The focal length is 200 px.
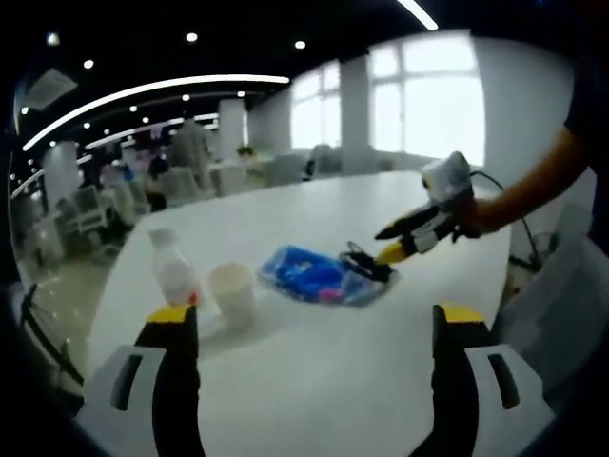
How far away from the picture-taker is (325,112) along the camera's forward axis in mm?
3556

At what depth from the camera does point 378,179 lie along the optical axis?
1.44 meters

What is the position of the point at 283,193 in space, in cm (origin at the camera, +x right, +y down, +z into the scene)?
(-15.1, -15.7, 103.2)

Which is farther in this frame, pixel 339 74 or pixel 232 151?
pixel 232 151

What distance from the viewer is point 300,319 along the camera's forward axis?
288 mm

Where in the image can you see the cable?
(362,264)

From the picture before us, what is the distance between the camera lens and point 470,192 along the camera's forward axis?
21.8 centimetres

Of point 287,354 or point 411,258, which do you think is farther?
point 411,258

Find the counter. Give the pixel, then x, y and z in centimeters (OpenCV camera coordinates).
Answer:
(324, 381), at (1.4, 18.8, 18.7)

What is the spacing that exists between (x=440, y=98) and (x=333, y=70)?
221.8 cm

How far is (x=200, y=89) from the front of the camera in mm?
3705

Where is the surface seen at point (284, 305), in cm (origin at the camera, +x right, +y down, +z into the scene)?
(-4.6, 13.6, 31.8)

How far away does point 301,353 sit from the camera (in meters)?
0.23

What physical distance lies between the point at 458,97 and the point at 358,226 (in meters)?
2.36

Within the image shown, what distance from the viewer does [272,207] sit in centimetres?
81.8

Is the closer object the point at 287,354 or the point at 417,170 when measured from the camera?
the point at 287,354

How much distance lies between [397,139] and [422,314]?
2.79 m

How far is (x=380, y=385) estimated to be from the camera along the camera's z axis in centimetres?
17.4

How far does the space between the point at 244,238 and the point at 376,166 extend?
162.5 cm

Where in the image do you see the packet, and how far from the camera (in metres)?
(314, 274), 0.354 metres

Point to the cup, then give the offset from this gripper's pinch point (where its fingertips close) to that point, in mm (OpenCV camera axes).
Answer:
(232, 293), offset (-98, 37, 106)
